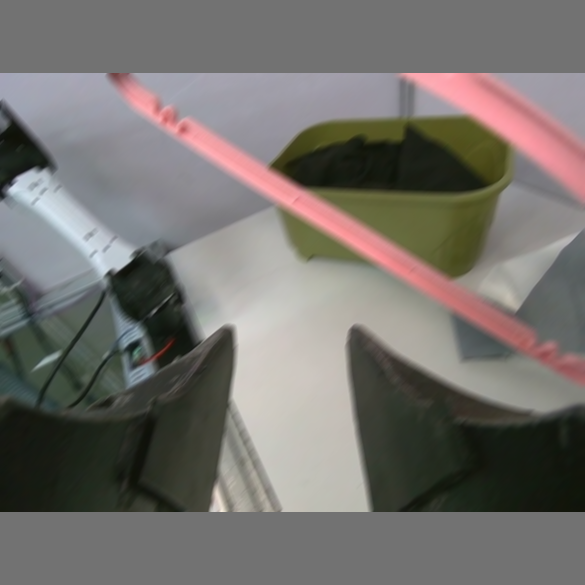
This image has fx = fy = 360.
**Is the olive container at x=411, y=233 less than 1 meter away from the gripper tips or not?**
Yes.

